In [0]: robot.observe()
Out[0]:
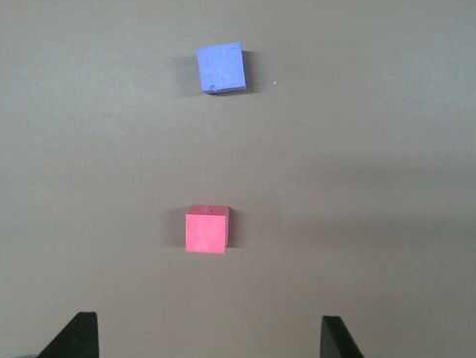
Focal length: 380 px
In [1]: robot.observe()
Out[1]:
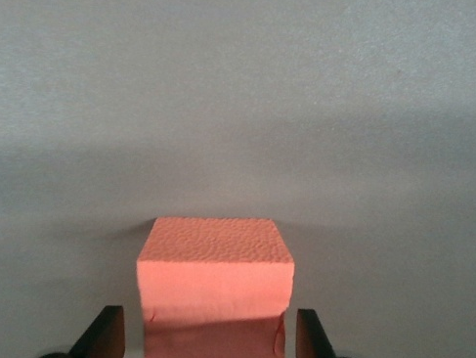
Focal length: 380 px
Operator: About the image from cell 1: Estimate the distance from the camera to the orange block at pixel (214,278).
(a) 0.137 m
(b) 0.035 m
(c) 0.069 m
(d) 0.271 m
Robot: (a) 0.137 m
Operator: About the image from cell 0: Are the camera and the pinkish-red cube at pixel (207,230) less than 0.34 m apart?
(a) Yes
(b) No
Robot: (b) No
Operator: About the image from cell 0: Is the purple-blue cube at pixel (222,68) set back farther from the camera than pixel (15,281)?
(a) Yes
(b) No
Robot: (b) No
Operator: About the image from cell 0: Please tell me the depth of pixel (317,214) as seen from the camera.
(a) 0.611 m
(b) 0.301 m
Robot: (a) 0.611 m
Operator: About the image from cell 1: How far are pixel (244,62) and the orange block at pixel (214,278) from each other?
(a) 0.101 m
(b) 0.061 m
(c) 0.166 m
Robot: (a) 0.101 m
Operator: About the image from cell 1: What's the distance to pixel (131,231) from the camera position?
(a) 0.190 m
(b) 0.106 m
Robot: (a) 0.190 m
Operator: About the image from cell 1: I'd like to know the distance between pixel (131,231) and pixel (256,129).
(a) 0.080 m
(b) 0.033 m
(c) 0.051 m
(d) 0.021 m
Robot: (a) 0.080 m
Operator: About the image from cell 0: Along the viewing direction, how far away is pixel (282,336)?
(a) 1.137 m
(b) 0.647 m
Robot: (b) 0.647 m
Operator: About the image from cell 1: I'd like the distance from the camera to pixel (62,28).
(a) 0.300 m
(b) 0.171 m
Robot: (b) 0.171 m
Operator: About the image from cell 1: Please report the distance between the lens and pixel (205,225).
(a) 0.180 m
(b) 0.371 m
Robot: (a) 0.180 m
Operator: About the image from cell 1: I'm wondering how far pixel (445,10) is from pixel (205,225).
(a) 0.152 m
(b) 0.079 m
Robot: (a) 0.152 m
